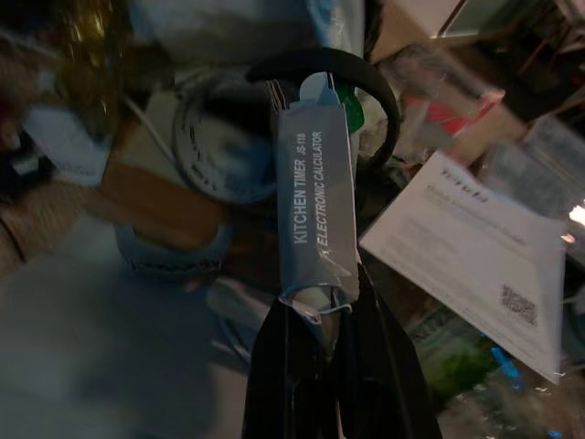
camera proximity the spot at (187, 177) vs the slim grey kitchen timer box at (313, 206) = The slim grey kitchen timer box at (313, 206).
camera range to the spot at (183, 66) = 22.6 cm.
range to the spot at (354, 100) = 12.5 cm.
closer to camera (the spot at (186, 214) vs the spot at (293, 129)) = The spot at (293, 129).
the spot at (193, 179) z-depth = 20.3 cm.
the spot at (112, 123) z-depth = 20.9 cm.
